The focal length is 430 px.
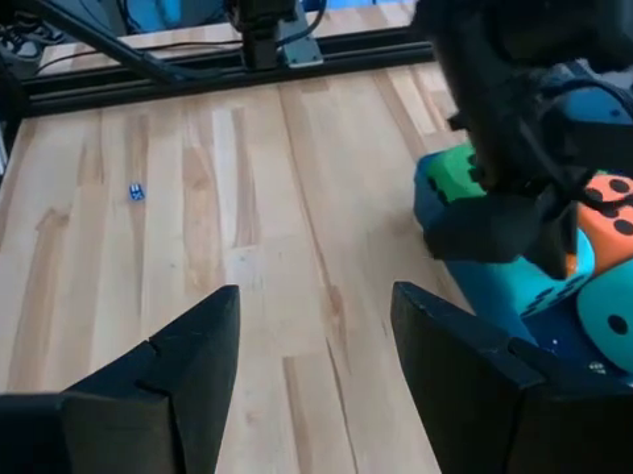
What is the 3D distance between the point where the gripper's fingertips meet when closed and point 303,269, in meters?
0.338

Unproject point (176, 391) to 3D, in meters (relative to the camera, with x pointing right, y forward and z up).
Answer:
(-0.020, 0.060, -0.022)

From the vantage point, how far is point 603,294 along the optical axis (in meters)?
0.372

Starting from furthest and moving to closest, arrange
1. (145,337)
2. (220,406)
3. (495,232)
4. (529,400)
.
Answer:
1. (145,337)
2. (495,232)
3. (220,406)
4. (529,400)

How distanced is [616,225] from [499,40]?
8.72 inches

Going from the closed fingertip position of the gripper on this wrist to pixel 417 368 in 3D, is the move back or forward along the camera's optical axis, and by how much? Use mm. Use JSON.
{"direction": "back", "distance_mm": 17}

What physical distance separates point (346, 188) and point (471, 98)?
0.247 metres

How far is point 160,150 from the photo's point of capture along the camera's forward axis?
0.548 m

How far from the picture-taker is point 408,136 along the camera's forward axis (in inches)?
22.23

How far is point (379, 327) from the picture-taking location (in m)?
0.412

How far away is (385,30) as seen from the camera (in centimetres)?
68.4

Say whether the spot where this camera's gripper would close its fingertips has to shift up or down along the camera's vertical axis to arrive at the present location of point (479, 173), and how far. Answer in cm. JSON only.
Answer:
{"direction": "up", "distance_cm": 6.3}

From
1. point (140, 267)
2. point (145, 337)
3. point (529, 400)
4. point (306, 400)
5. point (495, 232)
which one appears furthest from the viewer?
point (140, 267)

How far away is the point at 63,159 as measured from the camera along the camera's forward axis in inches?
21.22

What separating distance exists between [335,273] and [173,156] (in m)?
0.268

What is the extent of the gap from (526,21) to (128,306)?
39.7 cm

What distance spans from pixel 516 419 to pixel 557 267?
301mm

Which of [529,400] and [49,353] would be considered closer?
[529,400]

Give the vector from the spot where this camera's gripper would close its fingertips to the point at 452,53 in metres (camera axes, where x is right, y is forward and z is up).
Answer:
(0.080, 0.155, 0.130)

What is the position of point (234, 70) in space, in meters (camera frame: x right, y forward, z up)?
(-0.123, 0.624, 0.247)

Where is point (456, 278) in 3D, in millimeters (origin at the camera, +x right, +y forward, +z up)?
(137, 433, -41)

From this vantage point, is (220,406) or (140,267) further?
(140,267)

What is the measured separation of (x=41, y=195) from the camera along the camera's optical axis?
19.76 inches

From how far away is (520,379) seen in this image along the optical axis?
0.063 m

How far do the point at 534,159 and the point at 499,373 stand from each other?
248 millimetres

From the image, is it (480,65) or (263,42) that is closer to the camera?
(480,65)

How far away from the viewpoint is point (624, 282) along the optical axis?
0.356 m
